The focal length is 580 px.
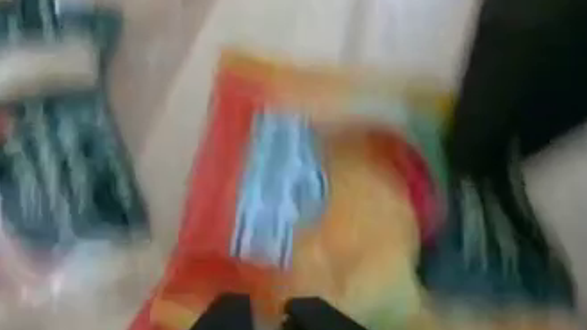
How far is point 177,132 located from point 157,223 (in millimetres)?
21

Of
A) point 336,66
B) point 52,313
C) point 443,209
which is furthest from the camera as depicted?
point 336,66

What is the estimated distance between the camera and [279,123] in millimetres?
119

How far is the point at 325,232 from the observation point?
106 millimetres

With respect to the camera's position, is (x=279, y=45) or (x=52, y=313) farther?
(x=279, y=45)

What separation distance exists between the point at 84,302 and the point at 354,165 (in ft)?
0.187

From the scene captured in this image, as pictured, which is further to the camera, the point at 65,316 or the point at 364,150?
the point at 364,150

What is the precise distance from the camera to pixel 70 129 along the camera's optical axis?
10.7 centimetres

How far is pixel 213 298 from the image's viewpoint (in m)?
0.099

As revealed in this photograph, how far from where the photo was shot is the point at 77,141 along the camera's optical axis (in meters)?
0.106

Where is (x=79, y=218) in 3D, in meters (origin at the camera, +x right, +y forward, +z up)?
(-0.038, 0.098, -0.009)

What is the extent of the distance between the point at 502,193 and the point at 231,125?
0.056 m

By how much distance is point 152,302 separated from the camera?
9.3cm

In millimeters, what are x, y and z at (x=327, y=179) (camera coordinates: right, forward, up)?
(6, 113, -3)

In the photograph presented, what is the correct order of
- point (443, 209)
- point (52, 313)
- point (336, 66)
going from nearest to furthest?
point (52, 313) < point (443, 209) < point (336, 66)

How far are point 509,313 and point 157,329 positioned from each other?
0.200 feet

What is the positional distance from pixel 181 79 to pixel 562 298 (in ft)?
0.278

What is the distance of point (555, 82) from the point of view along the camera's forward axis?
11.6 centimetres

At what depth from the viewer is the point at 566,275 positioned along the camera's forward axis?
0.114 metres

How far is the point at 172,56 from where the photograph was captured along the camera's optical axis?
126 mm

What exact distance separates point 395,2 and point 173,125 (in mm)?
73

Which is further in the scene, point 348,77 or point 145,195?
point 348,77

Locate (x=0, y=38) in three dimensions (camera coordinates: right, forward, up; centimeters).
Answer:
(-6.0, 11.3, 2.6)
